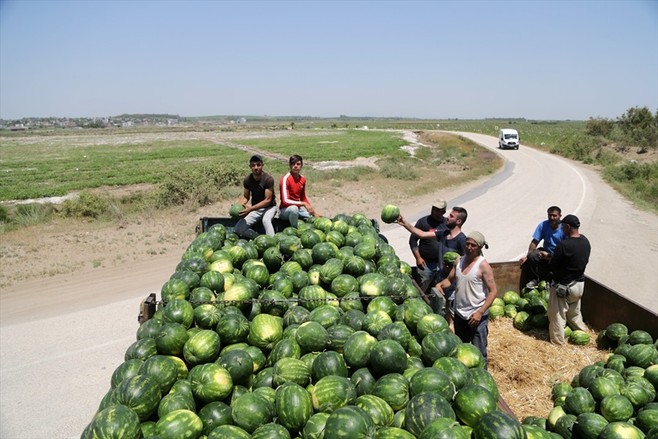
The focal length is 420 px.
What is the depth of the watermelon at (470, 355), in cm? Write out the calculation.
Edge pixels: (455, 357), (483, 357)
Physical size: about 28.0 cm
Apparent size = 483 - 455 = 28 px
Depth = focal length * physical size / apparent size = 420 * 28.0 / 28 = 420.0 cm
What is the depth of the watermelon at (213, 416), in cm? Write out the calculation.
Edge pixels: (202, 421), (231, 408)
Physical size: about 27.0 cm
Apparent size = sqrt((231 - 202)^2 + (421 - 408)^2) = 32 px
Depth = focal length * physical size / apparent size = 420 * 27.0 / 32 = 354.4 cm
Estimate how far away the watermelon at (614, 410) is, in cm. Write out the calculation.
Edge pixels: (600, 409), (633, 409)
Physical size: about 35.3 cm
Apparent size = 633 - 600 = 33 px
Depth = focal length * physical size / apparent size = 420 * 35.3 / 33 = 449.3 cm
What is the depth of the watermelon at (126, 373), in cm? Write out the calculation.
Edge pixels: (110, 381), (143, 361)
Physical size: about 37.1 cm
Apparent size = sqrt((143 - 110)^2 + (381 - 361)^2) = 39 px
Depth = focal length * physical size / apparent size = 420 * 37.1 / 39 = 399.5 cm
